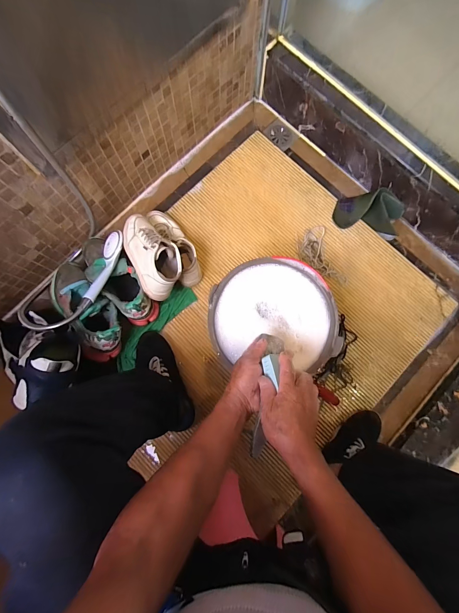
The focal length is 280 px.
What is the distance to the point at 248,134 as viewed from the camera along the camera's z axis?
0.947 m

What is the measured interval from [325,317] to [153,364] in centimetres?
42.9

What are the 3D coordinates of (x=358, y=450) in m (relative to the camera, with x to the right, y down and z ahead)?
(0.300, 0.335, 0.663)

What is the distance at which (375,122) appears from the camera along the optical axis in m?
0.755

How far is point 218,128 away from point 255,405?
2.904 feet

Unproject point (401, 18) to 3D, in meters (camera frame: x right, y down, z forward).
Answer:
(0.656, -1.094, 1.081)

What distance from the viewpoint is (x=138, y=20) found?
51.6cm

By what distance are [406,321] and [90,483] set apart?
2.770ft

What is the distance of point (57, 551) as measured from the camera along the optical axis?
0.307 metres

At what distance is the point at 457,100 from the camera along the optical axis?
40.28 inches

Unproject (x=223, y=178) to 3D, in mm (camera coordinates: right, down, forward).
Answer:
(-18, -400, 892)

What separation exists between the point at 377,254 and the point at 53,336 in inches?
35.57

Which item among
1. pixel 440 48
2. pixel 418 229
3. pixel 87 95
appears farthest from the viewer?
pixel 440 48

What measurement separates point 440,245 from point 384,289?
210mm

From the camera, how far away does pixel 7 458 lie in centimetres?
29.7

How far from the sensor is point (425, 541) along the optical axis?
14.70 inches

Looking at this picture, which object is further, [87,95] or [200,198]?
[200,198]

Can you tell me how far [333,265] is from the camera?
32.79 inches

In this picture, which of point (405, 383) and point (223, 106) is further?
point (223, 106)

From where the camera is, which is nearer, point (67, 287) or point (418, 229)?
point (67, 287)

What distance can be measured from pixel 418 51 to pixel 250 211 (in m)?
0.939

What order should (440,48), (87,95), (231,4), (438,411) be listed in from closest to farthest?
(87,95) < (231,4) < (438,411) < (440,48)

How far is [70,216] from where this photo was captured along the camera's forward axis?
2.449 feet
